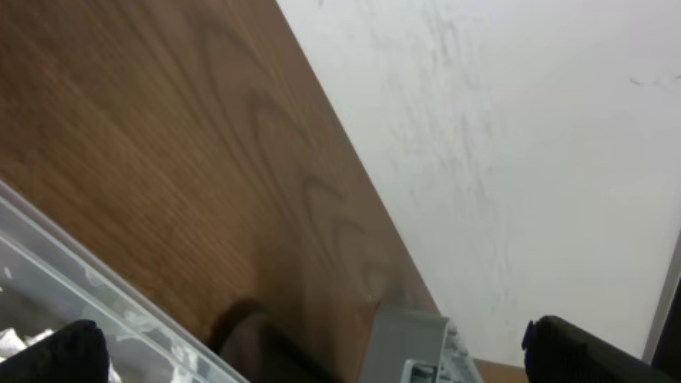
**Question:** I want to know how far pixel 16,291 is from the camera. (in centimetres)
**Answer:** 22.7

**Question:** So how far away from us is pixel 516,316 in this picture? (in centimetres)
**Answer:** 89.5

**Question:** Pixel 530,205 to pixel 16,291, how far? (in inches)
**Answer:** 21.6

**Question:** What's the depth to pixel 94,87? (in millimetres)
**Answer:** 267

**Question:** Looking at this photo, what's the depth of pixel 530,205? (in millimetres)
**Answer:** 598

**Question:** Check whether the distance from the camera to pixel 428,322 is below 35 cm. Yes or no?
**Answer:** no

